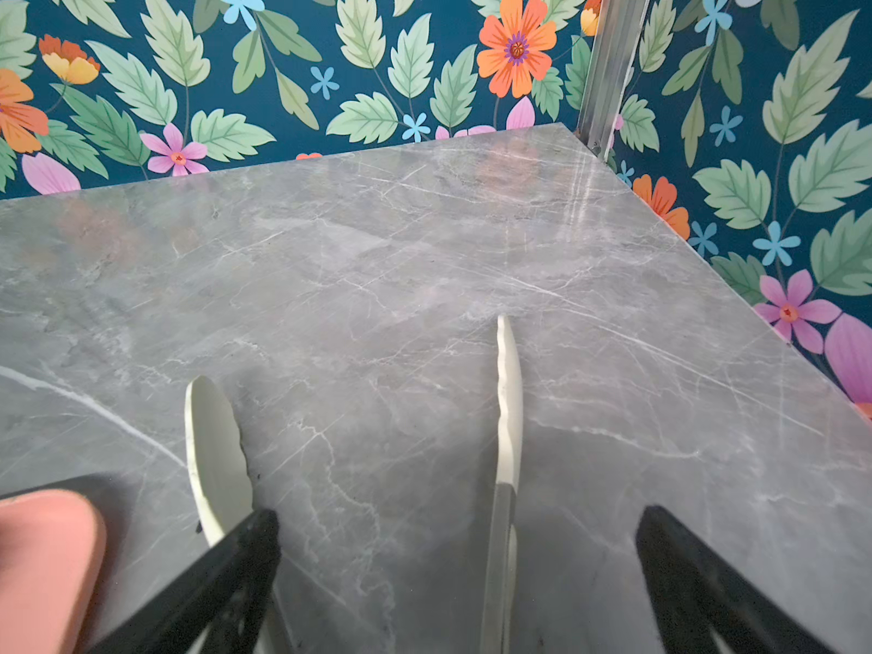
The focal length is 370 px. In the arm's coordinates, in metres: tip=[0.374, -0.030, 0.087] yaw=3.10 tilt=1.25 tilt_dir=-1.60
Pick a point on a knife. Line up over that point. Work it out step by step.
Knife: pixel (499, 591)
Going straight down, the gripper lands at: (461, 591)
Gap right in the picture ~ 0.016 m
Gap up in the picture ~ 0.000 m
Picture right, in the arm's axes = (cos(yaw), sin(yaw)) = (cos(3.10), sin(3.10)) = (-0.999, 0.042)
Picture up, in the arm's axes = (-sin(yaw), cos(yaw)) = (-0.042, -0.999)
Move = gap right * picture right + gap up * picture up = 0.016 * (-0.999, 0.042) + 0.000 * (-0.042, -0.999) = (-0.016, 0.001) m
Target = tip + move = (0.374, -0.030) + (-0.016, 0.001) = (0.358, -0.029) m
Length of the move = sqrt((-0.016)**2 + 0.001**2) = 0.016 m
Already lined up (within 0.02 m)? 0.016 < 0.02, so yes
